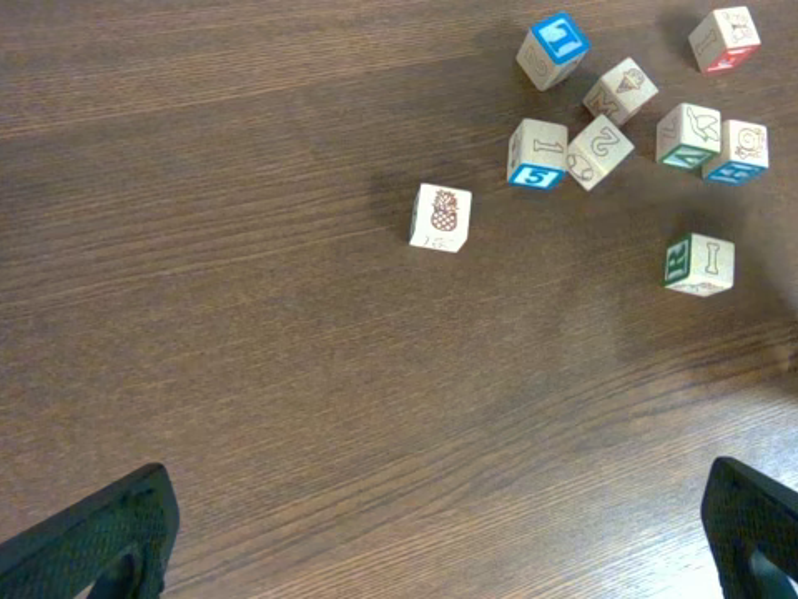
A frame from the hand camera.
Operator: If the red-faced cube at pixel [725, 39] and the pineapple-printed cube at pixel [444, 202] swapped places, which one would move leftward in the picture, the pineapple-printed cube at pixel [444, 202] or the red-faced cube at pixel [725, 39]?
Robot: The red-faced cube
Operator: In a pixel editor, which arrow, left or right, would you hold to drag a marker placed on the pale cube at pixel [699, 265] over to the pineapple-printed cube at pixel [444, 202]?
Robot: Left
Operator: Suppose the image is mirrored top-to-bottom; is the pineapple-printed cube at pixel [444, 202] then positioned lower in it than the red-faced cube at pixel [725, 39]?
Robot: No
